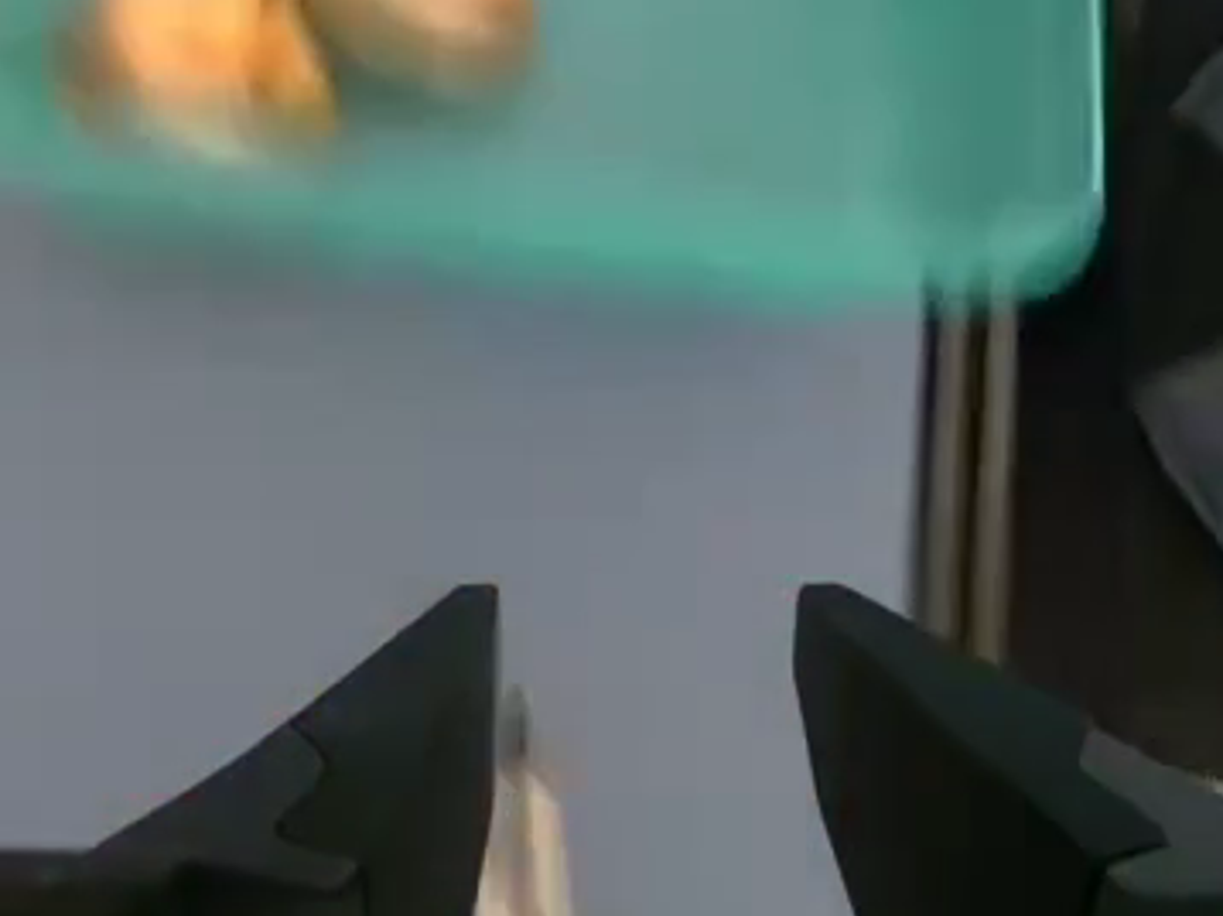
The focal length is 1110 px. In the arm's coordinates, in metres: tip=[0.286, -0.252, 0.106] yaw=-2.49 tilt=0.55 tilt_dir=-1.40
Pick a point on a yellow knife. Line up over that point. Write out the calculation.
Yellow knife: pixel (534, 900)
Going straight down, the gripper lands at: (440, 609)
Offset right in the picture ~ 0.020 m
Offset up in the picture ~ -0.056 m
Picture right, in the arm's axes = (cos(yaw), sin(yaw)) = (cos(-2.49), sin(-2.49)) = (-0.795, -0.606)
Picture up, in the arm's axes = (-sin(yaw), cos(yaw)) = (0.606, -0.795)
Move = offset right * picture right + offset up * picture up = 0.020 * (-0.795, -0.606) + (-0.056) * (0.606, -0.795) = (-0.050, 0.032) m
New position = tip + move = (0.286, -0.252) + (-0.050, 0.032) = (0.236, -0.220) m
Distance to move = sqrt((-0.050)**2 + 0.032**2) = 0.059 m
Lined up to begin with (within 0.02 m)? 0.059 >= 0.02, so no
